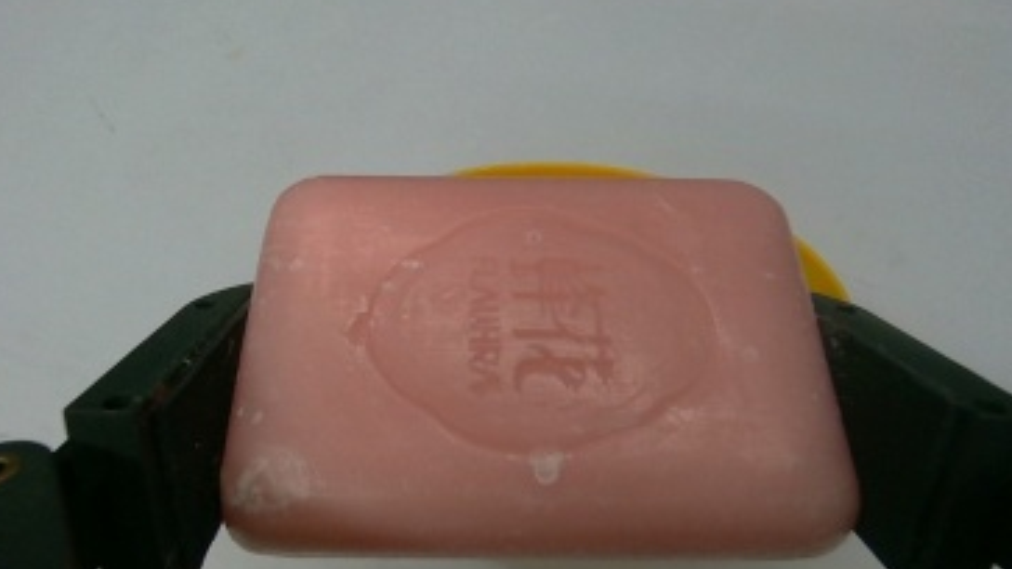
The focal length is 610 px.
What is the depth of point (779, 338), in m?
0.08
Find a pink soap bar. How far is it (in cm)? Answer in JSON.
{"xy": [542, 377], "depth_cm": 7.2}
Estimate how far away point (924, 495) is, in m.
0.07
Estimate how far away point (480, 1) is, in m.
0.29
